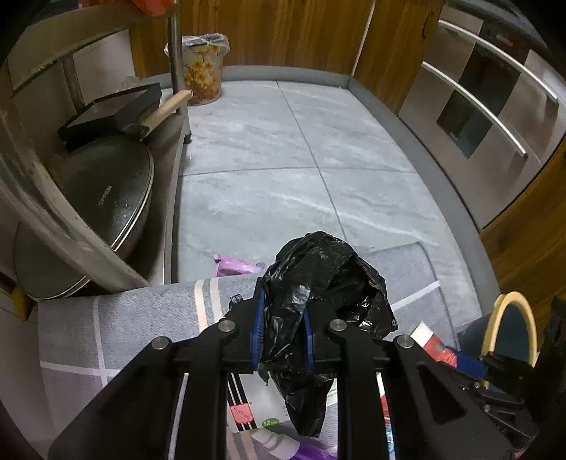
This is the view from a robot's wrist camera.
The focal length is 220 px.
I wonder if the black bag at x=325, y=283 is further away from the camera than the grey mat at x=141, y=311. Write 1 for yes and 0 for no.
0
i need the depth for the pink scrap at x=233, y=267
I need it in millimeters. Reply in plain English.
About 406 mm.
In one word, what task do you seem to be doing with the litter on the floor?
Cleaning
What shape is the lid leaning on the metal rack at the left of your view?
The lid is round.
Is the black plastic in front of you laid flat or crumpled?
It is crumpled up.
